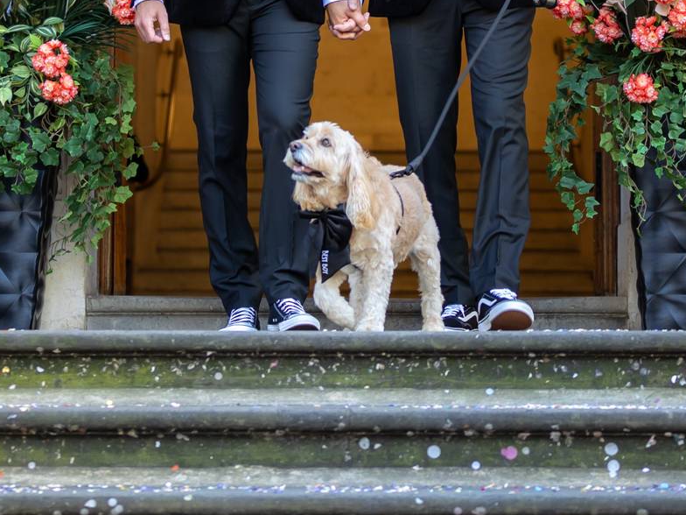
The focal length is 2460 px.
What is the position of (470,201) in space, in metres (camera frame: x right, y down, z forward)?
(0.98, -0.44, 19.03)

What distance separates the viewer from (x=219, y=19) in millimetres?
8041

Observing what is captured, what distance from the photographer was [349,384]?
19.6ft

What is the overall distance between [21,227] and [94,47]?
0.81 meters

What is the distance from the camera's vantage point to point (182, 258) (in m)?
17.9

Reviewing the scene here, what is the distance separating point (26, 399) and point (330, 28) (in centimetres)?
279

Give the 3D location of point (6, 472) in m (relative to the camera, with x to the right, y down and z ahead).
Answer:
(-0.76, 0.48, 5.54)

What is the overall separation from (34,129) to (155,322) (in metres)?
1.48

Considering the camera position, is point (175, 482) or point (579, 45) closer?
point (175, 482)

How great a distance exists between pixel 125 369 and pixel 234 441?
56 centimetres

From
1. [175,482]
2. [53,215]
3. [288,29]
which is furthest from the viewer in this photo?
[53,215]

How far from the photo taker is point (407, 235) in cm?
837

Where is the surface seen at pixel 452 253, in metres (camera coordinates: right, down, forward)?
(0.40, -0.01, 8.96)

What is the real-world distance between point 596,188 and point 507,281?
11.9 feet

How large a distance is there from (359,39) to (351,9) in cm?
1659

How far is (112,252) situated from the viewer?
10.8 meters

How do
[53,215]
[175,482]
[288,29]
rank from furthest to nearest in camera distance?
[53,215] → [288,29] → [175,482]

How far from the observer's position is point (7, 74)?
877 centimetres

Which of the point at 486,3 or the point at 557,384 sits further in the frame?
the point at 486,3

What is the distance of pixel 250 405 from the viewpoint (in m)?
5.63

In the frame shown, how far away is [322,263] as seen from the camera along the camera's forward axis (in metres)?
8.06

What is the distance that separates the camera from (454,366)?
236 inches
